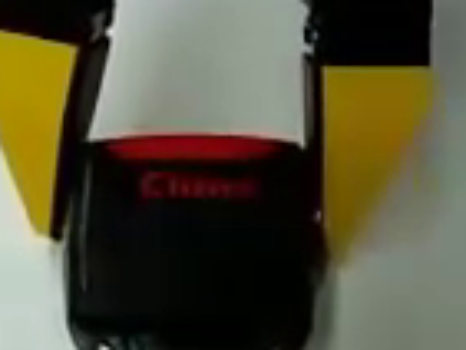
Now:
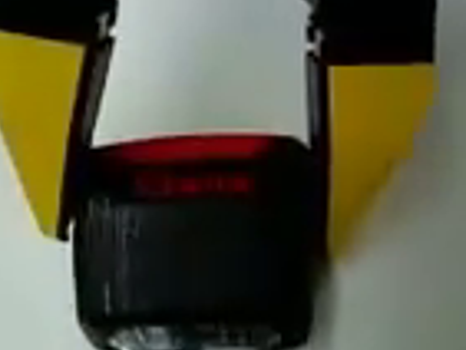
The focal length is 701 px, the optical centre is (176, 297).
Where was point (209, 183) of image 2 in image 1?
moved
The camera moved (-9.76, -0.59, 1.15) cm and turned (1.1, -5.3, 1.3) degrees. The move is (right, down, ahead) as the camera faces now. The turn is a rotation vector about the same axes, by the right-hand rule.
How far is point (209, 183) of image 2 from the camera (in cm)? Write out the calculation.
Same point in image 1: it moved, so can't triangulate
Estimated depth ≈ 13.7 cm
